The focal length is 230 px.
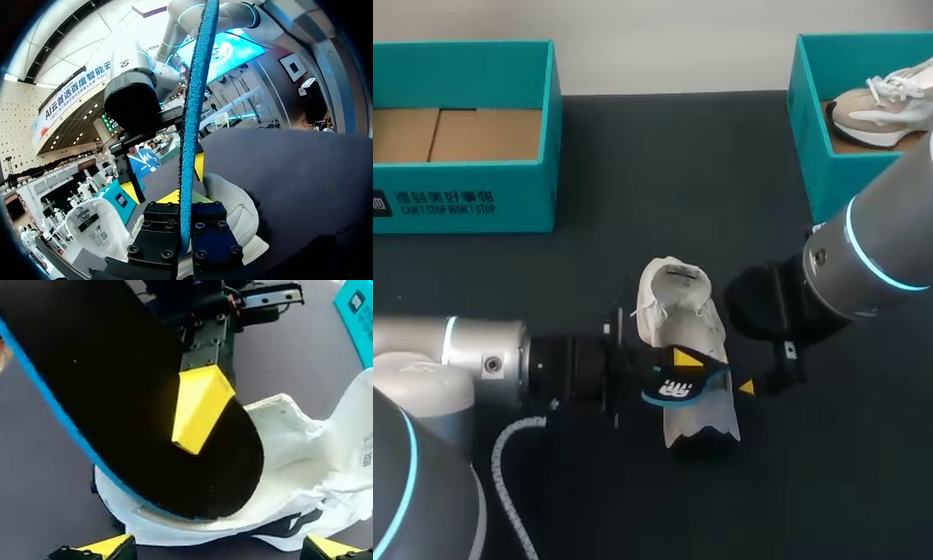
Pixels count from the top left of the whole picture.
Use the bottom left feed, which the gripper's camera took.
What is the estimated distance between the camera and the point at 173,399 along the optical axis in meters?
0.107

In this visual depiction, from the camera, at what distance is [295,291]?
11.5 centimetres

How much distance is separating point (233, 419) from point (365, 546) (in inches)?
10.22

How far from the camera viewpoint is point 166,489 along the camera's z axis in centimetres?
9.2

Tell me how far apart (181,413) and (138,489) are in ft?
0.130

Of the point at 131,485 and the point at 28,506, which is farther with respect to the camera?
the point at 28,506

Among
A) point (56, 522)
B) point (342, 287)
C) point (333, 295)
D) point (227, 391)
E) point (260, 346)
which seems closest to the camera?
point (227, 391)

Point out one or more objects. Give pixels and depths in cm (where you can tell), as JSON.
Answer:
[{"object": "shoe", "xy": [336, 453]}, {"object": "insole", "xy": [96, 349], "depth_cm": 7.7}]

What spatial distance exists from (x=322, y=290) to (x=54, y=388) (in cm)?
73.8

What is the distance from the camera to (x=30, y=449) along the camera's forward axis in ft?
0.751

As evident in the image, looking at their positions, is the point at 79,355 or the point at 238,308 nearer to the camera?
the point at 79,355

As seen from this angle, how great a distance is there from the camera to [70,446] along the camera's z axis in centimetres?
23.5

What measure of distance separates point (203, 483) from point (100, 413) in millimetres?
62

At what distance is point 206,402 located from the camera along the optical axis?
106mm

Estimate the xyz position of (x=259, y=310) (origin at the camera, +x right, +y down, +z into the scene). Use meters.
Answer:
(0.044, -0.073, 0.134)

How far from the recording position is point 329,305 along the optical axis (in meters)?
0.475

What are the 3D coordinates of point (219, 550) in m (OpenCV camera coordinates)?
(0.028, 0.123, 0.193)

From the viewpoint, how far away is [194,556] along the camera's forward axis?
189mm
